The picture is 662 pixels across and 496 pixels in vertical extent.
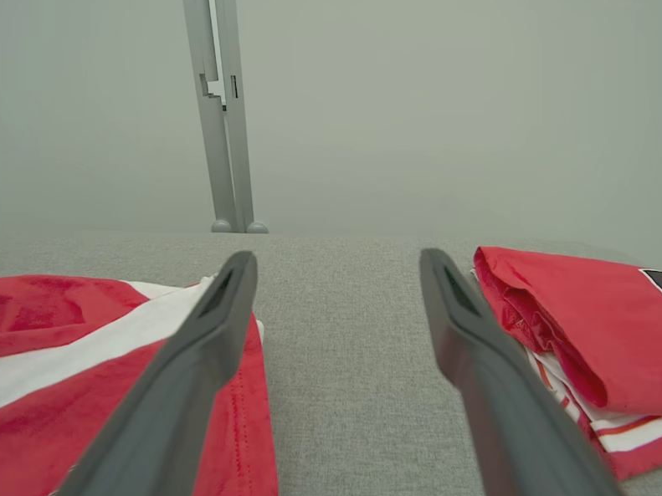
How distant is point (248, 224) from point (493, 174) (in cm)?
44.7

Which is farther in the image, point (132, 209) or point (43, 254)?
point (132, 209)

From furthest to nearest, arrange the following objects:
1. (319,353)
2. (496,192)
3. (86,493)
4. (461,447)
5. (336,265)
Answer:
(496,192) > (336,265) > (319,353) > (461,447) > (86,493)

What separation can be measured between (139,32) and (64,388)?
0.615 meters

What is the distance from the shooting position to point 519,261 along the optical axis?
352 millimetres

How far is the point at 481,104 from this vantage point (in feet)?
2.158

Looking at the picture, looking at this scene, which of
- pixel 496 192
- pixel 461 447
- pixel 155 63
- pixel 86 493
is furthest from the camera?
pixel 496 192

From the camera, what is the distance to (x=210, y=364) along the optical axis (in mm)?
79

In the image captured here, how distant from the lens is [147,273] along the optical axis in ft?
1.231

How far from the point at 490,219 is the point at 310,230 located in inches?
13.04

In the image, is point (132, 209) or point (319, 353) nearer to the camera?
point (319, 353)

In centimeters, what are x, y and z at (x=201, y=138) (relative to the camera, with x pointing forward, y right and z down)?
(70.9, -22.7, -19.2)

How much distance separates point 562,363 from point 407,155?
499mm

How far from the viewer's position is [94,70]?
657mm

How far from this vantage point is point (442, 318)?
3.48 inches

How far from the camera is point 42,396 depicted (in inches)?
7.85

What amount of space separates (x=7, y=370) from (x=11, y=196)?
2.423ft

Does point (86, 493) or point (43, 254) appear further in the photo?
point (43, 254)

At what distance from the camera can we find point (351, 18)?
0.601m

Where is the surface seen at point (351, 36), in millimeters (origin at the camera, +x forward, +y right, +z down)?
(614, 31, -323)

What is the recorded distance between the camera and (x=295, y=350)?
0.291 metres

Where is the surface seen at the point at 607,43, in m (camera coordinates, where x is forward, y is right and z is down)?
(0.609, 0.419, -0.310)

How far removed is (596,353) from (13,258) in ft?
1.656
